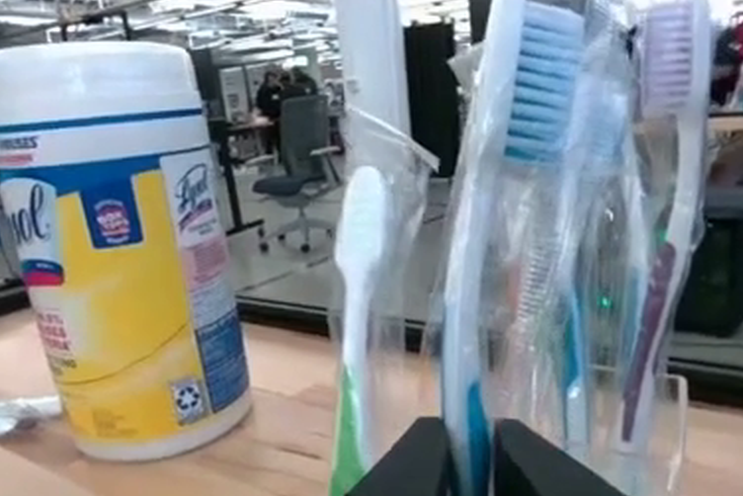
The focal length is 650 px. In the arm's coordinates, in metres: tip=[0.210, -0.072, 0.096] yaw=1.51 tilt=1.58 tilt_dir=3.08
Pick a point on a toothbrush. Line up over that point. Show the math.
Toothbrush: pixel (356, 413)
Where the gripper would land: (468, 444)
Offset right in the picture ≈ -0.023 m
Offset up in the picture ≈ 0.030 m
Picture right, in the arm's axes = (cos(yaw), sin(yaw)) = (cos(1.51), sin(1.51)) = (0.061, 0.998)
Picture up, in the arm's axes = (-sin(yaw), cos(yaw)) = (-0.998, 0.061)
Move = offset right · picture right + offset up · picture up = -0.023 · (0.061, 0.998) + 0.030 · (-0.998, 0.061) = (-0.031, -0.021) m
Goal = tip + move = (0.210, -0.072) + (-0.031, -0.021) = (0.179, -0.093) m
Distance to move = √((-0.031)² + (-0.021)²) = 0.037 m
Lined up already (within 0.02 m)? 0.037 ≥ 0.02, so no
